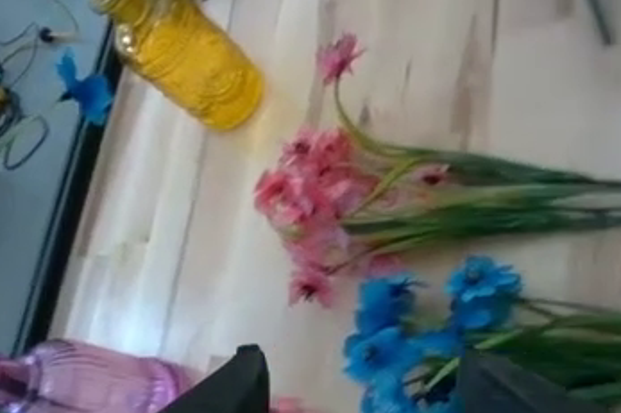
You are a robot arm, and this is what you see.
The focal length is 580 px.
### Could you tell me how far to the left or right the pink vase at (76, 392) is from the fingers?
left by 14.3 centimetres

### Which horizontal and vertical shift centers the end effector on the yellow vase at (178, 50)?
left by 10.2 centimetres, up by 6.1 centimetres

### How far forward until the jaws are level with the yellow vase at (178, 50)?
31.8 centimetres

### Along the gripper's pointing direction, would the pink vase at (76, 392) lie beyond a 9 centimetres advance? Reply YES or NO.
YES

